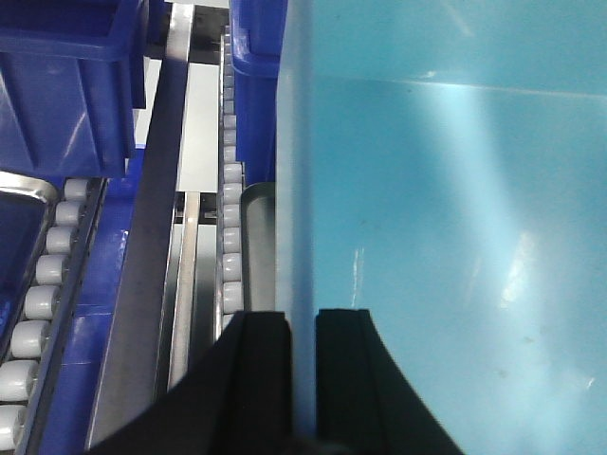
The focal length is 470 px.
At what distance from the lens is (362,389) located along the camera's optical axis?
85 mm

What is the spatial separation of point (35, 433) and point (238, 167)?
1.162 ft

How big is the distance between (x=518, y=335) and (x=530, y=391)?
0.088 feet

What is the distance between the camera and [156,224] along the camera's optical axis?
45.8 centimetres

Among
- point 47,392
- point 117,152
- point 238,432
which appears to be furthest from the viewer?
point 117,152

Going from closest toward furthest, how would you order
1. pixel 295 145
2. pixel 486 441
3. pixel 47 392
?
pixel 295 145 < pixel 486 441 < pixel 47 392

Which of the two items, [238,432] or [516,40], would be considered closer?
[238,432]

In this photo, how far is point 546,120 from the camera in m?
0.220

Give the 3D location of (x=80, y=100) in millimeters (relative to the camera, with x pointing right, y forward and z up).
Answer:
(-197, 440, 99)

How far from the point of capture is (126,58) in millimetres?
418

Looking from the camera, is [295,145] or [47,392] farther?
[47,392]

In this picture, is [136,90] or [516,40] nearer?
[516,40]

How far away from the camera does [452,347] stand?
0.684 feet

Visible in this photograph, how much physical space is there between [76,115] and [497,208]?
0.395 meters

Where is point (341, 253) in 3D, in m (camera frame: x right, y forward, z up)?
(0.023, 0.212, -0.021)

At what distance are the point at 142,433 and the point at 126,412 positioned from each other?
0.994ft

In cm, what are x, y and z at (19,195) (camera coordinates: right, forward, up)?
(-29.4, 51.1, 1.2)

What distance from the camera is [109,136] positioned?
485 mm

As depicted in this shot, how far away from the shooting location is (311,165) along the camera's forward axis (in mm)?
135

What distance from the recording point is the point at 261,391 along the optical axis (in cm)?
8.8

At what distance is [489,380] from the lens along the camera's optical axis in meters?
0.210

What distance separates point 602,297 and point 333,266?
4.56 inches
